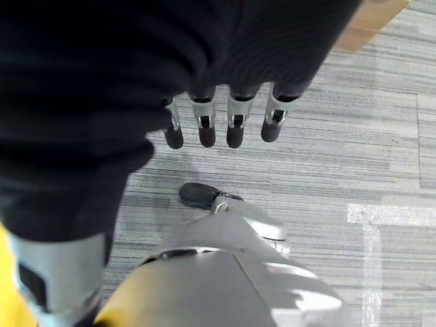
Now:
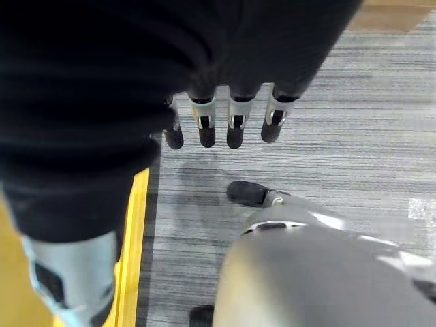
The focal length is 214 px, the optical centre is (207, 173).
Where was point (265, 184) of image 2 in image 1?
[218, 186]
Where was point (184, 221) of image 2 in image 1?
[131, 225]
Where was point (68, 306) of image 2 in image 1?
on the gripper
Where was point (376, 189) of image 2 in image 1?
[320, 195]
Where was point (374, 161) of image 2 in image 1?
[318, 168]
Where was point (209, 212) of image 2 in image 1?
[159, 215]
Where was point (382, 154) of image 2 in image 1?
[326, 162]
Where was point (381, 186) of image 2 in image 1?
[324, 192]
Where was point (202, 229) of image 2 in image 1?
[149, 233]
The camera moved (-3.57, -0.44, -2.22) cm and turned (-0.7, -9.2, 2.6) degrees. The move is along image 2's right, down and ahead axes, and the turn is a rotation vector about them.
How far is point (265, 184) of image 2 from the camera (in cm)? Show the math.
Match in image 1: (218, 186)
Lens distortion: small
Without the rotation = (218, 186) rotated by (0.7, 9.2, -2.6) degrees = (254, 182)
Parallax in x = 254 - 265 = -11 px
Pixels from centre = 254 - 207 = 47 px
Depth = (focal length * move right - pixels from centre * move ahead) / parallax = (214 * (-3.57) - 47 * (-2.22)) / (-11) = (-763.98 - (-104.34)) / (-11) = -659.64 / (-11) = 60.0 cm
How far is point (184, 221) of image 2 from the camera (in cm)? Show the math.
Match in image 1: (131, 225)
Lens distortion: small
Without the rotation = (131, 225) rotated by (0.7, 9.2, -2.6) degrees = (170, 223)
Parallax in x = 170 - 184 = -14 px
Pixels from centre = 170 - 207 = -37 px
Depth = (focal length * move right - pixels from centre * move ahead) / parallax = (214 * (-3.57) - (-37) * (-2.22)) / (-14) = (-763.98 - 82.14) / (-14) = -846.12 / (-14) = 60.4 cm
